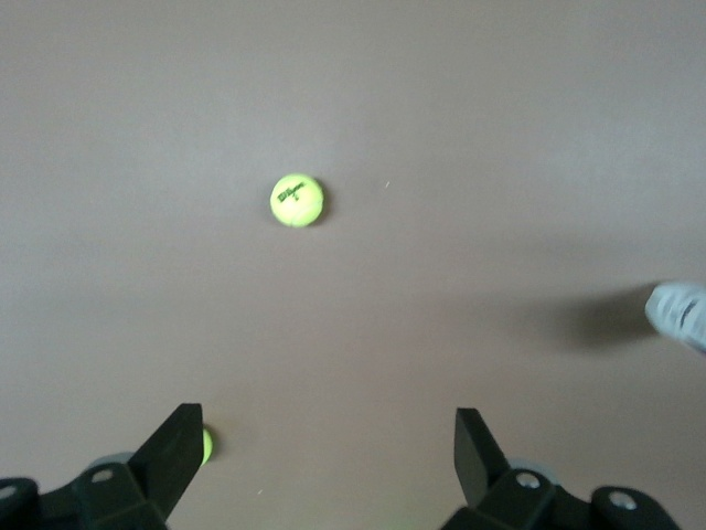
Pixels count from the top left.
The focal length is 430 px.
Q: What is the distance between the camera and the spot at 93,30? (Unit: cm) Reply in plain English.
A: The camera is separated from the spot at 93,30 by 60.1 centimetres.
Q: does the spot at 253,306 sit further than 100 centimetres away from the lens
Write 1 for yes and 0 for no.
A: 0
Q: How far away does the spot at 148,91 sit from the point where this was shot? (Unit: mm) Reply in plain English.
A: The distance from the camera to the spot at 148,91 is 607 millimetres.
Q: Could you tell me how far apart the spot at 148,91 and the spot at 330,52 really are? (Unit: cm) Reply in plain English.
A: The distance from the spot at 148,91 to the spot at 330,52 is 26.8 centimetres.
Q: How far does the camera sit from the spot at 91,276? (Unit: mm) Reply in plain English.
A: Along the camera's viewing axis, the spot at 91,276 is 664 millimetres out.
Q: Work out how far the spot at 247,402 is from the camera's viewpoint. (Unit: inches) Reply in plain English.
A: The estimated depth of the spot at 247,402 from the camera is 26.4 inches.
